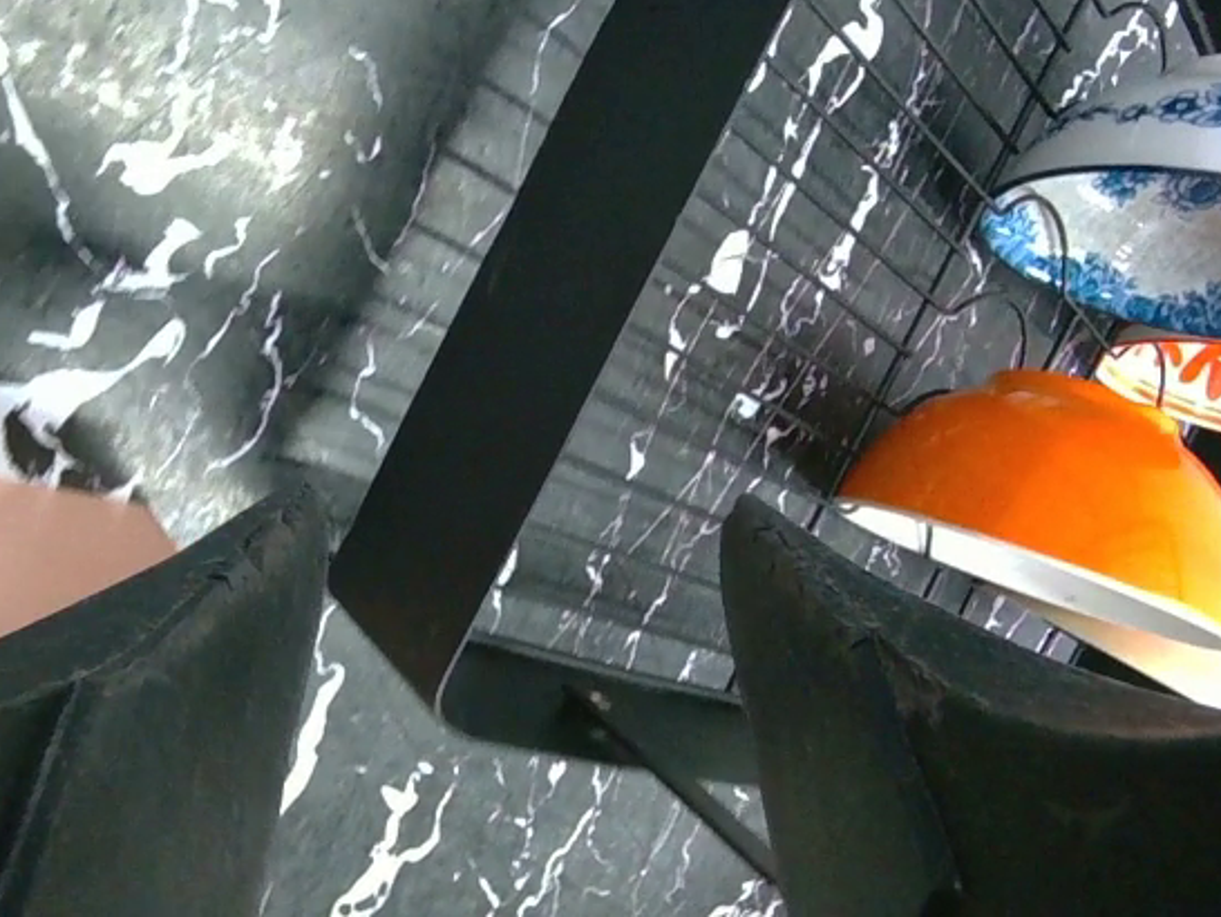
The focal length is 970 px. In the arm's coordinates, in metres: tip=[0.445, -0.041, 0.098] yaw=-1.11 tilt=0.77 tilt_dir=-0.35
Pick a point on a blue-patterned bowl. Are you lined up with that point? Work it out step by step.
Blue-patterned bowl: pixel (1206, 218)
Going straight down, the gripper lands at: (310, 360)
Offset right in the image ≈ 0.292 m
Offset up in the image ≈ 0.008 m
Image right, in the arm's axes = (cos(yaw), sin(yaw)) = (cos(-1.11), sin(-1.11)) = (0.445, -0.896)
Image up, in the arm's axes = (-sin(yaw), cos(yaw)) = (0.896, 0.445)
Move = offset right · image right + offset up · image up = 0.292 · (0.445, -0.896) + 0.008 · (0.896, 0.445) = (0.137, -0.258) m
New position = tip + move = (0.445, -0.041) + (0.137, -0.258) = (0.582, -0.299) m
Distance to move = √(0.137² + (-0.258)²) = 0.292 m
Lined up (within 0.02 m)? 0.292 ≥ 0.02, so no
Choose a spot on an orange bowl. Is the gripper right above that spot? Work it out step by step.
Orange bowl: pixel (1029, 459)
Going straight down, the gripper lands at: (310, 360)
Offset right in the image ≈ 0.174 m
Offset up in the image ≈ -0.043 m
Image right, in the arm's axes = (cos(yaw), sin(yaw)) = (cos(-1.11), sin(-1.11)) = (0.445, -0.896)
Image up, in the arm's axes = (-sin(yaw), cos(yaw)) = (0.896, 0.445)
Move = offset right · image right + offset up · image up = 0.174 · (0.445, -0.896) + (-0.043) · (0.896, 0.445) = (0.039, -0.175) m
New position = tip + move = (0.445, -0.041) + (0.039, -0.175) = (0.484, -0.216) m
Distance to move = √(0.039² + (-0.175)²) = 0.179 m
Lined up (within 0.02 m)? 0.179 ≥ 0.02, so no
